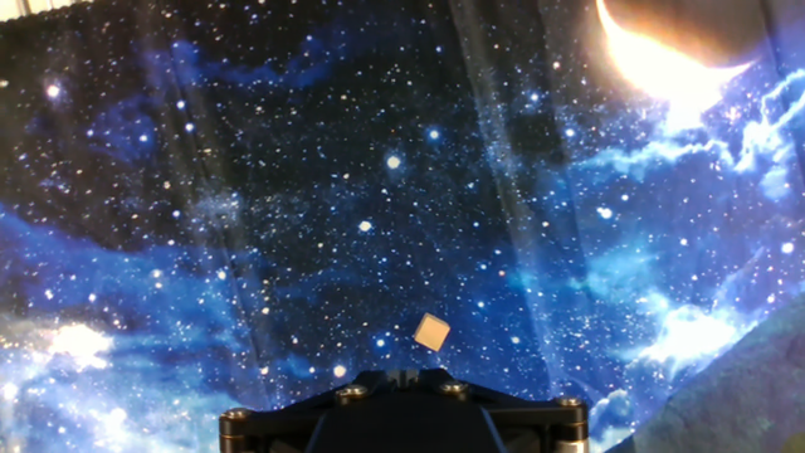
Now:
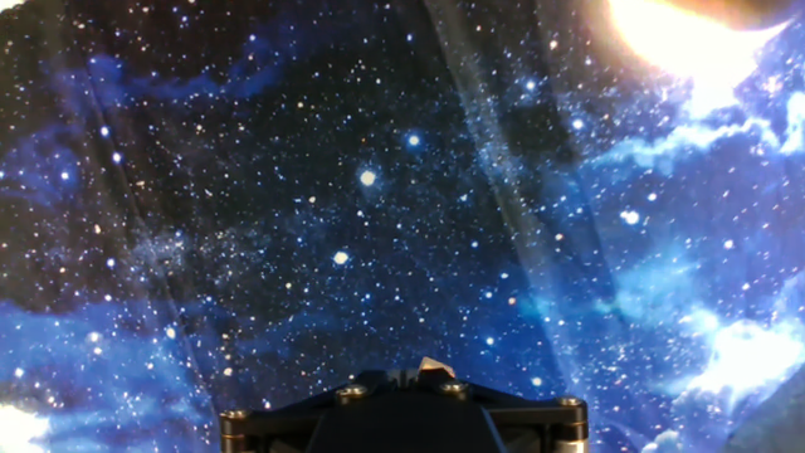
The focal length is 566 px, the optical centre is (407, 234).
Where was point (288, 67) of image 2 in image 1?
[336, 65]
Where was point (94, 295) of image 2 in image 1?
[160, 239]
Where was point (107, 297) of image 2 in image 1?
[170, 242]
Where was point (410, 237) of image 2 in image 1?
[423, 214]
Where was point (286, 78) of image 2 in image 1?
[334, 74]
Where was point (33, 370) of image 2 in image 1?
[103, 296]
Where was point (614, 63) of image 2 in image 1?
[605, 85]
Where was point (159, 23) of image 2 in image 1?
[232, 18]
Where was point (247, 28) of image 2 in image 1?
[305, 29]
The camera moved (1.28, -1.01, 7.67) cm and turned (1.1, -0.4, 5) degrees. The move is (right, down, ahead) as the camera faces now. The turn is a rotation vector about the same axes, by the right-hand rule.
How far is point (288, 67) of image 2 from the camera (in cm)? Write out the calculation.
Same point in image 1: (336, 65)
Lens distortion: small
With the camera's turn undone = (336, 65) rotated by (-1.1, 0.4, -5) degrees = (326, 84)
Parallax in x = 326 - 288 = 38 px
Pixels from centre = 326 - 407 = -81 px
Depth = (focal length · move right - pixels from centre · move ahead) / parallax = (566 · 1.28 - (-81) · 7.67) / 38 = (724.48 - (-621.27)) / 38 = 1345.75 / 38 = 35.4 cm
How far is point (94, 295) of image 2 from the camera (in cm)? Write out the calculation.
Same point in image 1: (160, 239)
Lens distortion: small
With the camera's turn undone = (160, 239) rotated by (-1.1, 0.4, -5) degrees = (166, 271)
Parallax in x = 166 - 94 = 72 px
Pixels from centre = 166 - 407 = -241 px
Depth = (focal length · move right - pixels from centre · move ahead) / parallax = (566 · 1.28 - (-241) · 7.67) / 72 = (724.48 - (-1848.47)) / 72 = 2572.95 / 72 = 35.7 cm
